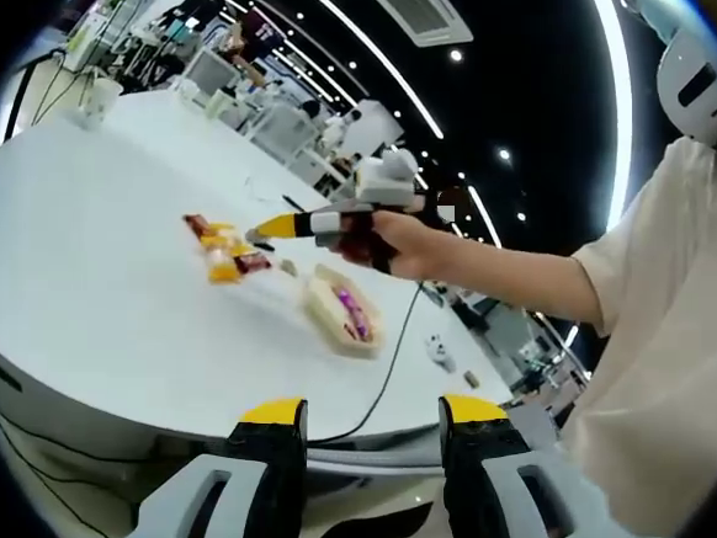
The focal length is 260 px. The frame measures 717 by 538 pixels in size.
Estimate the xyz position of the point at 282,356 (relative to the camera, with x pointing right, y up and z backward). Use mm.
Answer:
(-97, -110, -310)

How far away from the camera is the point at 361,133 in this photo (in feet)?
16.51

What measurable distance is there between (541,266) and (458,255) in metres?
0.11

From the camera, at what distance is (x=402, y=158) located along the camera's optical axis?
11.46 inches

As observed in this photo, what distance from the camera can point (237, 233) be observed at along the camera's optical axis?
1.417 ft

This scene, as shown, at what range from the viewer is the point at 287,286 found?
1.463 ft

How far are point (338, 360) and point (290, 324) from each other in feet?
0.31

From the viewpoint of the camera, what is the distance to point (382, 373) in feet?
1.53

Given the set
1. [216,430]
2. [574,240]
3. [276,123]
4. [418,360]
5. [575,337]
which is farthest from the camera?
[575,337]

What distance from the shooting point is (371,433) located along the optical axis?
312 millimetres

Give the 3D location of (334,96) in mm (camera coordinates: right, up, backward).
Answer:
(-622, 4210, -5380)

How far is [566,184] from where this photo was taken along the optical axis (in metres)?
2.50

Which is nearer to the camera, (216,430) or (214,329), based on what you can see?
(216,430)

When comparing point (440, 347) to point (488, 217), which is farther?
point (488, 217)

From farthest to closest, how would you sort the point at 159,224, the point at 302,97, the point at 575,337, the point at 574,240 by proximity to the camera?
the point at 302,97 → the point at 575,337 → the point at 574,240 → the point at 159,224

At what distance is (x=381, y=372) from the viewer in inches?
18.43

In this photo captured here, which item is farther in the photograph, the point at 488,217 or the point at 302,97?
the point at 302,97

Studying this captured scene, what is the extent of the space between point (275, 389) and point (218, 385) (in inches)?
2.79

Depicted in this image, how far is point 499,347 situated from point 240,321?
5.45m

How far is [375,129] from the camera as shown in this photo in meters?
5.04

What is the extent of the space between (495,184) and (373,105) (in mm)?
3087

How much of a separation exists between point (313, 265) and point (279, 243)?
99 mm

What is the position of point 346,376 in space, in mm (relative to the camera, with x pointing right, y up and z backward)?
(-19, -165, -380)
